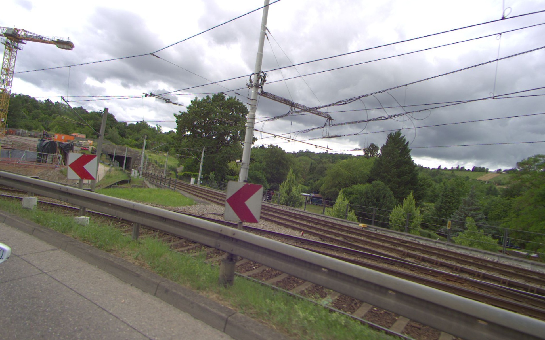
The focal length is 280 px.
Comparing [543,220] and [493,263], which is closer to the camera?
[493,263]

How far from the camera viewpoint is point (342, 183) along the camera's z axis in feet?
201

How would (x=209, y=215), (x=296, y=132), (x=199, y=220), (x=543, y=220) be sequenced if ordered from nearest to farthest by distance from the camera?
(x=199, y=220) < (x=209, y=215) < (x=296, y=132) < (x=543, y=220)

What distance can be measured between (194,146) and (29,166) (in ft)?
95.9

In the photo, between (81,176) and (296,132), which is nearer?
(81,176)

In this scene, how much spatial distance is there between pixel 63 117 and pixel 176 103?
12.2 meters

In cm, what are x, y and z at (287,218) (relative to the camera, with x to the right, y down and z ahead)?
(83, 238, 1680)

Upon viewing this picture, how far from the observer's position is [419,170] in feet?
208

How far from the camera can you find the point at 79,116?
18.9 m

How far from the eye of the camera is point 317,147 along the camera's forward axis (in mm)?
17965

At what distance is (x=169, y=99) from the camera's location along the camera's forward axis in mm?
10370

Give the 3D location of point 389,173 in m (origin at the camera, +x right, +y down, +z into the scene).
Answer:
(26.19, -0.95, 63.41)

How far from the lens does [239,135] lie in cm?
5548

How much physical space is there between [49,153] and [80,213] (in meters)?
57.9

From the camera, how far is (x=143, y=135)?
43924 mm

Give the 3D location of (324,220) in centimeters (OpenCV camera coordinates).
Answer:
(339, 275, 1866)

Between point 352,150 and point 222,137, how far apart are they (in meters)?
49.6

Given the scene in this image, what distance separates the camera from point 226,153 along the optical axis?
54.7 metres

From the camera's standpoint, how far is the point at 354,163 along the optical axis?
65.4 metres

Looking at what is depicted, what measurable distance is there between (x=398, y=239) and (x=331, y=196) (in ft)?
179

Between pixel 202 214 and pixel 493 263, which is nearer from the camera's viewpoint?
pixel 493 263

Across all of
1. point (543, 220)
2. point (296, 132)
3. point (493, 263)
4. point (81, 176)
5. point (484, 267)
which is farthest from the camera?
point (543, 220)

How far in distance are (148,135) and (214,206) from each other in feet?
100
